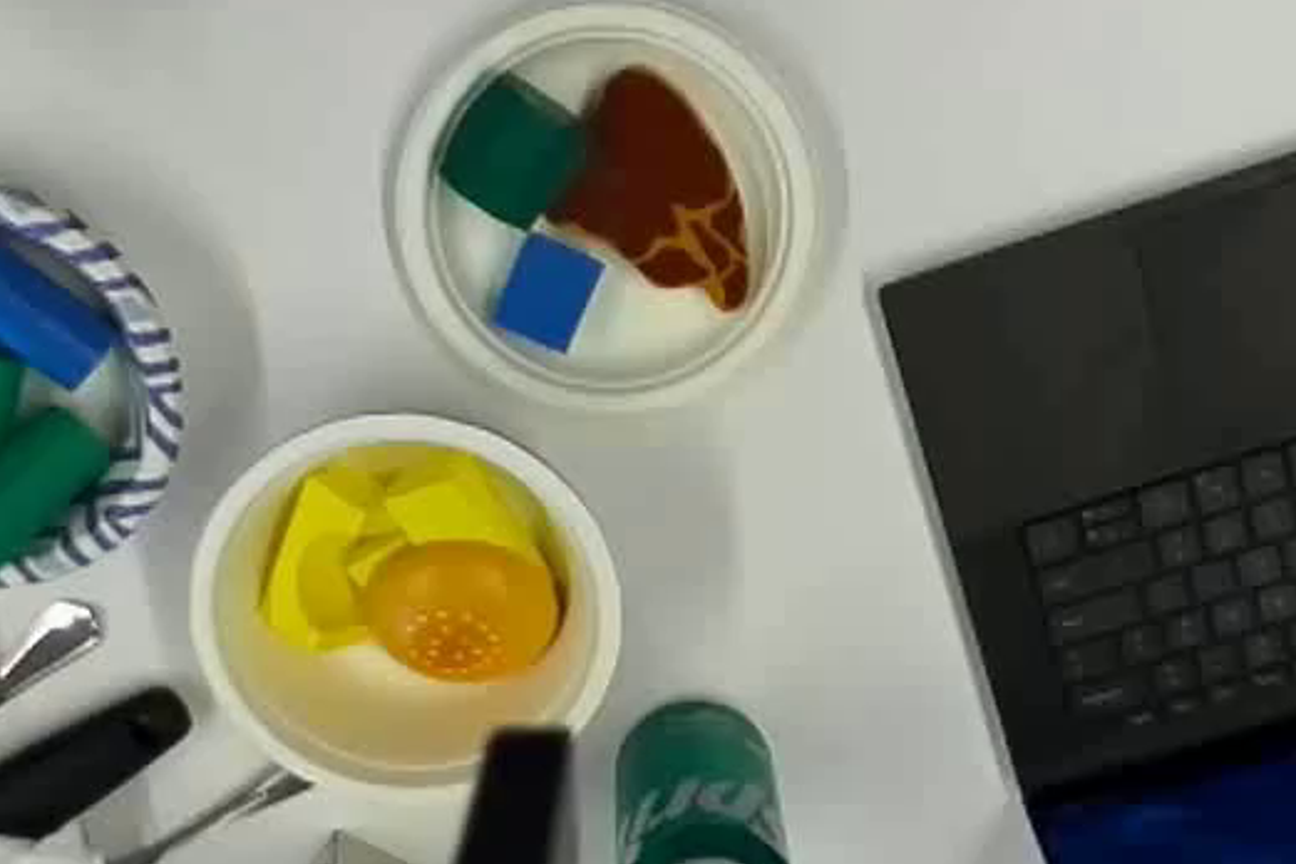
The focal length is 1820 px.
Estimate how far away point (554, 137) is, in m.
0.642
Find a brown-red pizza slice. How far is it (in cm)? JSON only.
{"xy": [656, 175], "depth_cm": 66.6}
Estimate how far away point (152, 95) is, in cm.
64.6
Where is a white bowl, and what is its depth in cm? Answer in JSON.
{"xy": [237, 649], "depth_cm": 66.4}
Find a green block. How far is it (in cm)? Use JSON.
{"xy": [510, 150], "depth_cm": 64.2}
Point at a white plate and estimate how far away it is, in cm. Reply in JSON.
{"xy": [656, 351], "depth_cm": 69.8}
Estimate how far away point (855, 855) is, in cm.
79.0
